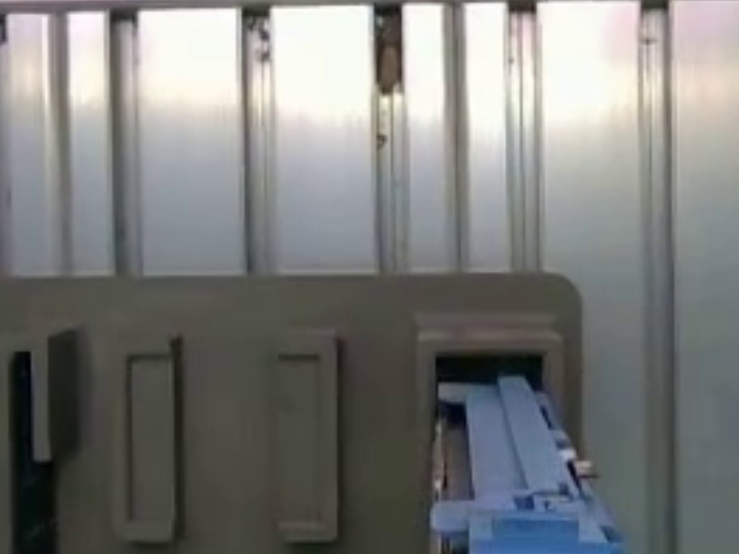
What's nearer the camera in this picture, the disk near (x=509, y=437) or the surface at (x=473, y=513)?
=> surface at (x=473, y=513)
how far away is the surface at (x=324, y=15) from the disk near (x=509, y=437)
Give it in metres. Leave out the unit.
=> 0.173
As seen in the photo, which lies farther from the camera: the surface at (x=729, y=437) or the surface at (x=473, y=389)?
=> surface at (x=729, y=437)
Where along the depth axis is the surface at (x=703, y=409), counting from the camera (metres)? Leave out the unit.
=> 0.330
Tell me the distance from the viewpoint to the surface at (x=212, y=82). Give it in metres. Leave out the unit.
=> 0.337
Give me the depth of the surface at (x=585, y=268). Give it in metres. Leave out the unit.
=> 0.331
Give me the depth of the surface at (x=324, y=15). Give it in metres. Leave out the unit.
=> 0.333
